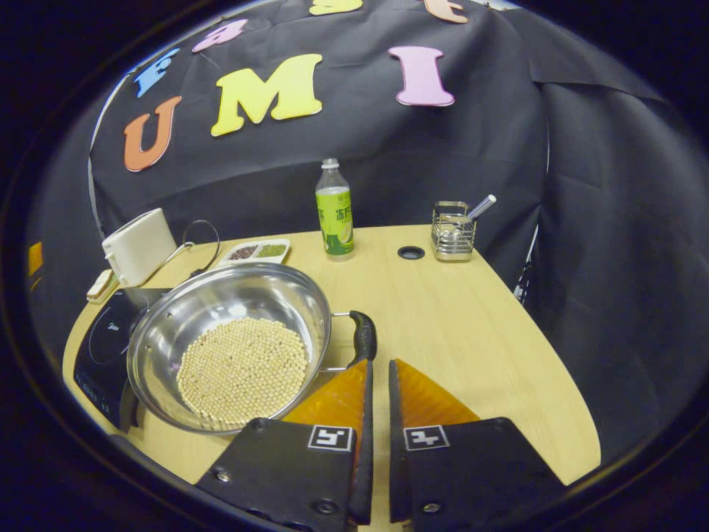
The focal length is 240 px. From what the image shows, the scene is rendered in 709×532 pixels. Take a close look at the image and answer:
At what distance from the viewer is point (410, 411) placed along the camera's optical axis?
8.3 cm

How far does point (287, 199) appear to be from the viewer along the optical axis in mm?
687

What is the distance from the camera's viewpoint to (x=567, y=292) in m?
0.496

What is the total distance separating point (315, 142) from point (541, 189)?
0.738m

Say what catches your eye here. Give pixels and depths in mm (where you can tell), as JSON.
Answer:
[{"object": "wire holder", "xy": [451, 233]}, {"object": "light wooden desk", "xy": [465, 332], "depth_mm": 269}, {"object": "green-labelled bottle", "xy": [335, 214], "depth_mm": 423}, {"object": "round steel pot", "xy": [229, 348], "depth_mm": 259}]

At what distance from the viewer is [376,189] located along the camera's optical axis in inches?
26.63

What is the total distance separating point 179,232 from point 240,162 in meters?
0.373

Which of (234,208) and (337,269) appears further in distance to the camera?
(234,208)

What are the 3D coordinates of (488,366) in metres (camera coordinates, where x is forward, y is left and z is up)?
(0.216, -0.149, -0.129)

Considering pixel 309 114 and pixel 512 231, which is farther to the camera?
pixel 512 231

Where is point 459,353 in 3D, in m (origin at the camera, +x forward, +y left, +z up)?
(0.242, -0.120, -0.116)

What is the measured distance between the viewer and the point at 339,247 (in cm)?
46.2

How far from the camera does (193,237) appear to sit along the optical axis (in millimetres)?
717

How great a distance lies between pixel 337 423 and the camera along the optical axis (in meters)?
0.077

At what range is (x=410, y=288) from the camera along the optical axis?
0.370 m

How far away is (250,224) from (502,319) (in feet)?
2.438

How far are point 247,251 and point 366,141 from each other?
467 mm

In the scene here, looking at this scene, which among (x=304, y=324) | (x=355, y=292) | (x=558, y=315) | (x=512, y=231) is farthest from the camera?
(x=512, y=231)
